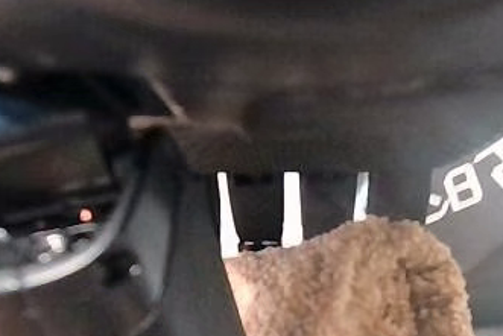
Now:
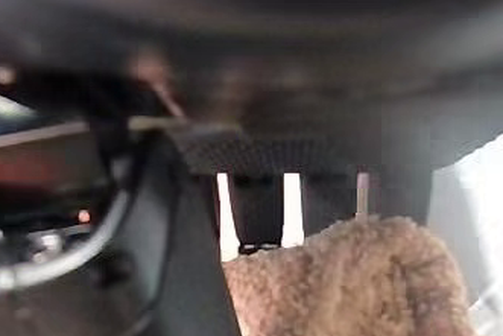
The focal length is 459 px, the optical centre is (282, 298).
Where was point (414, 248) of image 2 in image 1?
moved
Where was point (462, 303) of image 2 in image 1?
moved
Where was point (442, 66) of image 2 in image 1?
on the gripper
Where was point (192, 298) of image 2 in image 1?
on the gripper
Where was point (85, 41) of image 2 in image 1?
on the gripper
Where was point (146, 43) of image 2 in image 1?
on the gripper
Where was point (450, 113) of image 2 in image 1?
on the gripper
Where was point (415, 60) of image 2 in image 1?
on the gripper
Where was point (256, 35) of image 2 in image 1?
on the gripper
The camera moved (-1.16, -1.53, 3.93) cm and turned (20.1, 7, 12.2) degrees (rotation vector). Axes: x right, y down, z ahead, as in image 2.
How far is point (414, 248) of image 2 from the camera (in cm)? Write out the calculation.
Same point in image 1: it moved, so can't triangulate
Depth ~ 8.7 cm
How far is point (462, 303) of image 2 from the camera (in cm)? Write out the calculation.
Same point in image 1: it moved, so can't triangulate
Depth ~ 9.0 cm
